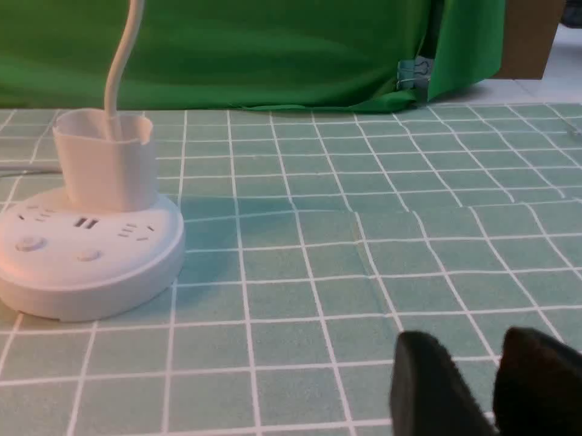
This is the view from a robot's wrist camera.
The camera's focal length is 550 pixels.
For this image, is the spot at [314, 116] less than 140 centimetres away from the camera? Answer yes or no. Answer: yes
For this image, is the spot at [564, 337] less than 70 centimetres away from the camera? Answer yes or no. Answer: yes
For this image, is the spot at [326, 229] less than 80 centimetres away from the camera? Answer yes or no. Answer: yes
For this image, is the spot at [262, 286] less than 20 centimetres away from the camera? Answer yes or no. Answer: no
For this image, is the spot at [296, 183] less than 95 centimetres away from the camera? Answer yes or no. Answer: yes
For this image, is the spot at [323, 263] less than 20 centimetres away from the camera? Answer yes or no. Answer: no
